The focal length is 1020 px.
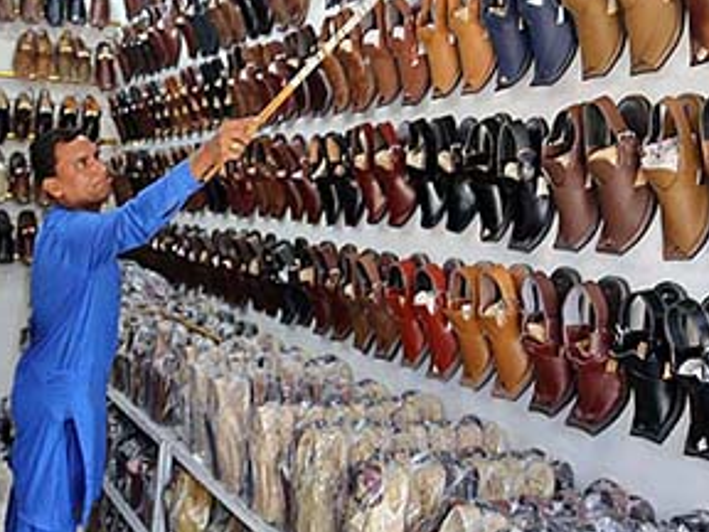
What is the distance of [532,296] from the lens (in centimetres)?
267

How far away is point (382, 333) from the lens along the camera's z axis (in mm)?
3335

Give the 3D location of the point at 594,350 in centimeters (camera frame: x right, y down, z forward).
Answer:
(53, 20, 245)

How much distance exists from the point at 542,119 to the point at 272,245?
1665mm

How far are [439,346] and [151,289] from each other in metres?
2.56

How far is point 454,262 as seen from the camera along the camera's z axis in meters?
3.03

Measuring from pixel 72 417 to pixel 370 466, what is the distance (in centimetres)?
114

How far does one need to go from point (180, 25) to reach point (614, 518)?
377 cm

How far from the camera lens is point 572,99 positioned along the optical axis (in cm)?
265

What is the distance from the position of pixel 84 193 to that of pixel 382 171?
96 cm

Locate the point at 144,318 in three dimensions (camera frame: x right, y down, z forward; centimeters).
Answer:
(-91, 23, 429)

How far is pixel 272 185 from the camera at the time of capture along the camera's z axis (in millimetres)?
4083

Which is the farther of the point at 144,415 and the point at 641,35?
the point at 144,415

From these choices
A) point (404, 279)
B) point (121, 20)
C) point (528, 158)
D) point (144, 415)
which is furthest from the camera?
point (121, 20)

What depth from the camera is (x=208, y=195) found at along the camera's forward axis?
484 centimetres

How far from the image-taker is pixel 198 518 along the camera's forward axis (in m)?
3.27

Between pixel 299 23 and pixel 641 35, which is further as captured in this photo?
pixel 299 23

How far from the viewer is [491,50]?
2876mm

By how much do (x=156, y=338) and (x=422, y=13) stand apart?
157cm

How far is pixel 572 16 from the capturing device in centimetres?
260

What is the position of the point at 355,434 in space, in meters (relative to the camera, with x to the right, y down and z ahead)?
(-0.01, 0.42, 2.55)

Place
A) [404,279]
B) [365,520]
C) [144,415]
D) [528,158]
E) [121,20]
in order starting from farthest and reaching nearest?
[121,20]
[144,415]
[404,279]
[528,158]
[365,520]

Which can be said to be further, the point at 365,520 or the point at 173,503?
the point at 173,503
